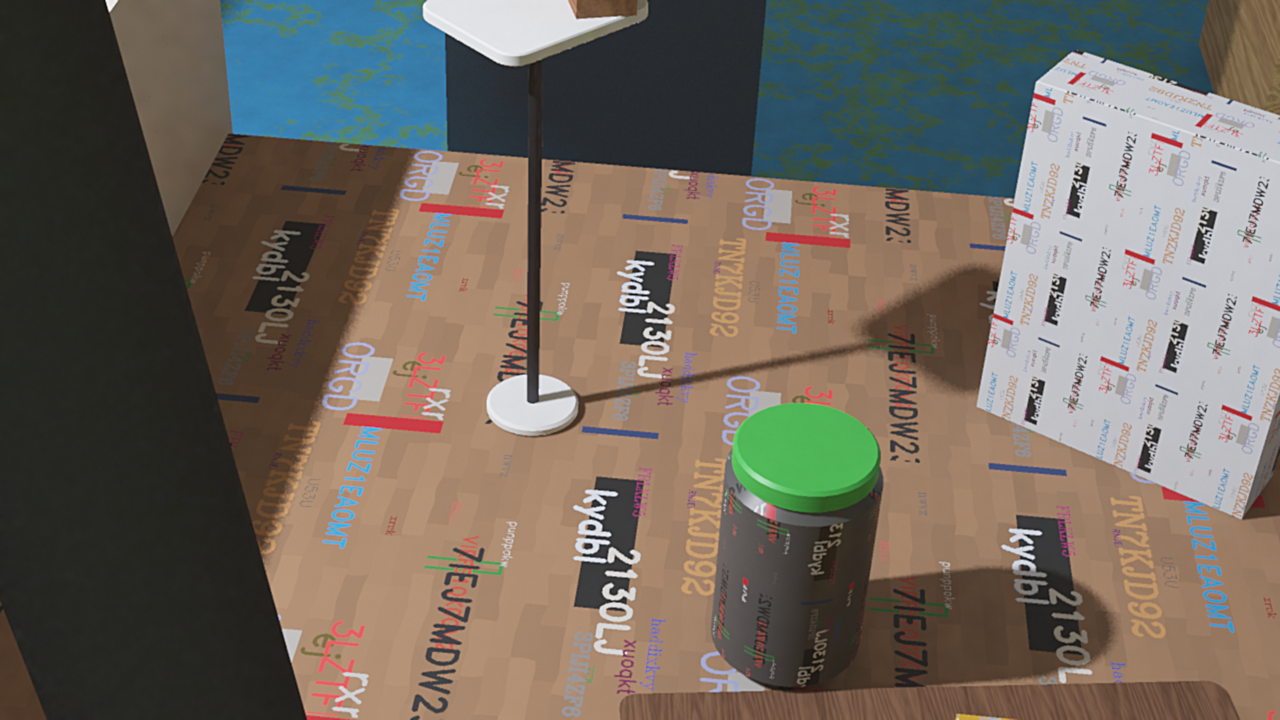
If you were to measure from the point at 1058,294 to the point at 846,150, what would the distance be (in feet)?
5.68

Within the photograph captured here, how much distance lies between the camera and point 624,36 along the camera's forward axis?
2.21 meters

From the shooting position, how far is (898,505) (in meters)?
1.24

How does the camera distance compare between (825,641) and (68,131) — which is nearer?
(68,131)

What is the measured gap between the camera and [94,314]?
1.653 ft

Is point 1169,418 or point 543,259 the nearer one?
point 1169,418

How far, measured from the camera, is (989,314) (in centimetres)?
142.5

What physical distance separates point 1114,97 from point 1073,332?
6.54 inches

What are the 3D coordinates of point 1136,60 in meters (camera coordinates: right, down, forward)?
(0.841, -0.507, 3.241)

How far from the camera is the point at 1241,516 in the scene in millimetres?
1245

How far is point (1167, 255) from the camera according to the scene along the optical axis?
1.19 meters

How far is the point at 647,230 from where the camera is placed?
1.50 metres

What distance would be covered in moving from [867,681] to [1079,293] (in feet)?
0.99

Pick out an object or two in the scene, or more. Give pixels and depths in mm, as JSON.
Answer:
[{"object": "jar", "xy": [796, 543], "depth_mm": 1034}]

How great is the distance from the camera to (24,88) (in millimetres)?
466

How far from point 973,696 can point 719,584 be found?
16.2 cm

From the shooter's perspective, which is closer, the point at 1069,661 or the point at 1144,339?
the point at 1069,661

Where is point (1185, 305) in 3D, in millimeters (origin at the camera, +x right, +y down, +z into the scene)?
(341, -34, 1194)
